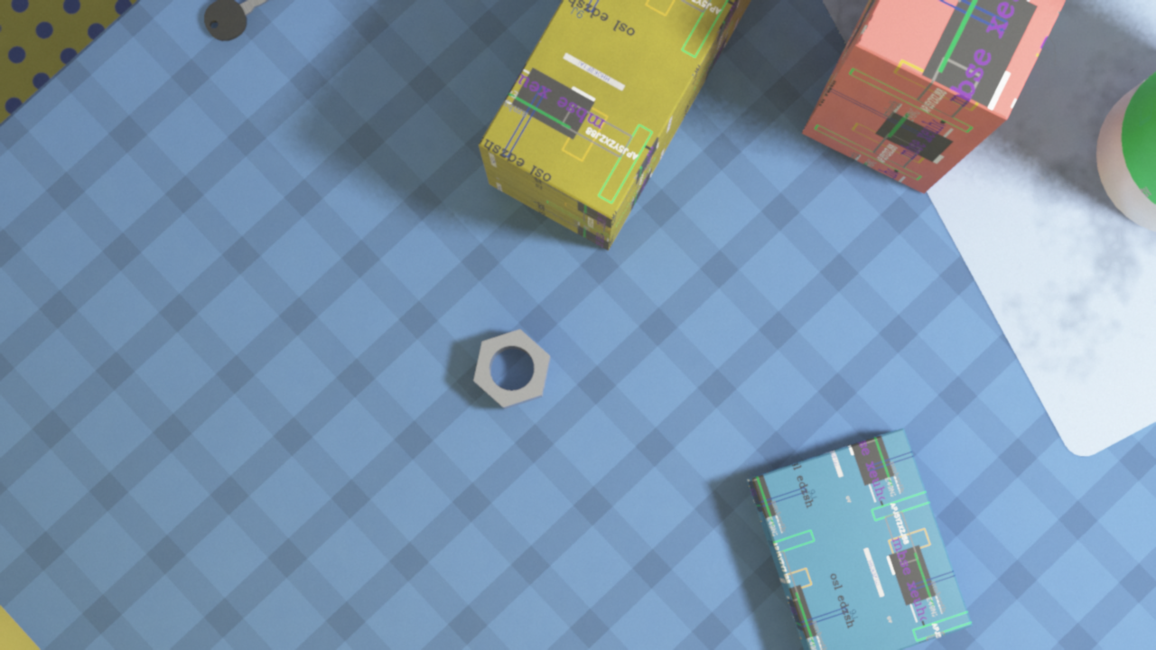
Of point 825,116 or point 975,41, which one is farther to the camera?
point 825,116

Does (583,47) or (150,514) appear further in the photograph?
(150,514)

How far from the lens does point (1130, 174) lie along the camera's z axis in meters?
0.828

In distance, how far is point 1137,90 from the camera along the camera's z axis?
0.827m

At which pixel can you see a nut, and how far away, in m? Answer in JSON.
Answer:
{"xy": [498, 348], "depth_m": 0.843}

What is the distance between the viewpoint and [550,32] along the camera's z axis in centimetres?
77.6

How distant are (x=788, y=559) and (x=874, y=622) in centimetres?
4.7

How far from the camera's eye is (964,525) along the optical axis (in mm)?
852

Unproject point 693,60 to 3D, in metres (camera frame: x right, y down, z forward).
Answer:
(0.049, -0.112, 0.775)

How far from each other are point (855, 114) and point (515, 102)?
0.487ft

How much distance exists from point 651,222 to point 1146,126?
0.227 metres

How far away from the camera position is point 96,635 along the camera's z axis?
847 mm

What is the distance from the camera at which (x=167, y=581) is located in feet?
2.787

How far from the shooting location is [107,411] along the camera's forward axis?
0.857 m

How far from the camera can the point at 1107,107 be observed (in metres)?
0.871

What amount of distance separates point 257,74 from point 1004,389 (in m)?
0.384

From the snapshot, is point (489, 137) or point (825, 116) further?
point (825, 116)

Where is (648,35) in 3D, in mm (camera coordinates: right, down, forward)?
(30, -123, 776)
